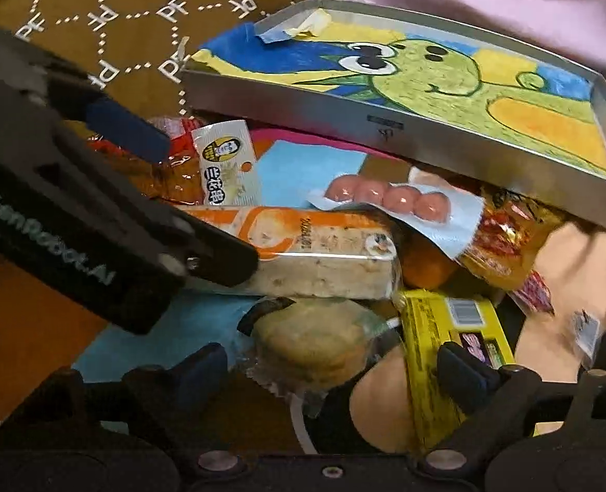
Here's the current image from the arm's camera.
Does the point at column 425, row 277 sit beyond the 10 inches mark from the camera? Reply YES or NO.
NO
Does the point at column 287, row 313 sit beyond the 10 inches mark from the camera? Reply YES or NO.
NO
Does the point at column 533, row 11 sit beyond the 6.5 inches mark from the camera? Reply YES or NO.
YES
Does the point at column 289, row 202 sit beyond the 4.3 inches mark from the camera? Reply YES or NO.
YES
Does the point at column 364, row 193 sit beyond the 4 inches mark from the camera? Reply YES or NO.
YES
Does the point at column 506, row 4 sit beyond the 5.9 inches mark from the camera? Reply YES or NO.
YES
